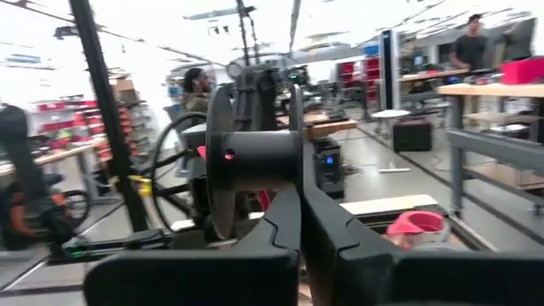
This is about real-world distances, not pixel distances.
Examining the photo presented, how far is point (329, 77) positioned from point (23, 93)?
4938 millimetres

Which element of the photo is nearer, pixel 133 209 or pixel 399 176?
pixel 133 209

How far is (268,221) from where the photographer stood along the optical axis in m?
0.073

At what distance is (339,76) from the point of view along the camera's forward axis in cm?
514.6

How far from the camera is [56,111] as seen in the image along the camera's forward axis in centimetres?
401.7

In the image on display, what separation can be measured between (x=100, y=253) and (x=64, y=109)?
14.277ft

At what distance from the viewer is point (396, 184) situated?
2879 millimetres

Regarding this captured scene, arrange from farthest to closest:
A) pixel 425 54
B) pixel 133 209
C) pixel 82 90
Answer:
pixel 425 54
pixel 82 90
pixel 133 209

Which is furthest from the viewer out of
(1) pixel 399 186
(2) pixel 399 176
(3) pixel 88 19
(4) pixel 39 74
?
(4) pixel 39 74

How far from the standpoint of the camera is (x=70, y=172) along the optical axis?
3.273 meters

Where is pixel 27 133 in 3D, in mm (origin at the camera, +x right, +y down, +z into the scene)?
(-562, -39, 632)

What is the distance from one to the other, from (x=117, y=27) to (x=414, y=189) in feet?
17.212

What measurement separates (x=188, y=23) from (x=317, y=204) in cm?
563.3

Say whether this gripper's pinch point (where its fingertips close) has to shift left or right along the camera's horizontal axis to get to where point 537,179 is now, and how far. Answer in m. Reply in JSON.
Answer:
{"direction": "right", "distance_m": 1.457}

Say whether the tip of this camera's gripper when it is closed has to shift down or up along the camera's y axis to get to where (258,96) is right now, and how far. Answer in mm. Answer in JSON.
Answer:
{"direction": "up", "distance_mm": 113}

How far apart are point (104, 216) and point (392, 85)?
3.542 meters

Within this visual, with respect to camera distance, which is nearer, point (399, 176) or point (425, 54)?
point (399, 176)

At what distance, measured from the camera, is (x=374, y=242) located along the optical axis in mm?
62

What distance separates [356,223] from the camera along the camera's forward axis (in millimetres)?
72

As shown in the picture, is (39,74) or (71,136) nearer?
(71,136)

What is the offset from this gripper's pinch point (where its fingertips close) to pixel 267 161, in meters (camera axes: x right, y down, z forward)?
(-0.012, -0.014, 0.009)

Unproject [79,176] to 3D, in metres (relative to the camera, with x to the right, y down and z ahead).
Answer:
(-2.304, 0.307, 3.299)

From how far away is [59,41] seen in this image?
4379 millimetres

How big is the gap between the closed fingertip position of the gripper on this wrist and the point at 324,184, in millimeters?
2717

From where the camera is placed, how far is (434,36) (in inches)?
191.85

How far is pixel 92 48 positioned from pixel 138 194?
33.7 centimetres

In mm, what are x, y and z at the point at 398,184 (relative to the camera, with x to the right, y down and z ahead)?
(1343, 349, 2896)
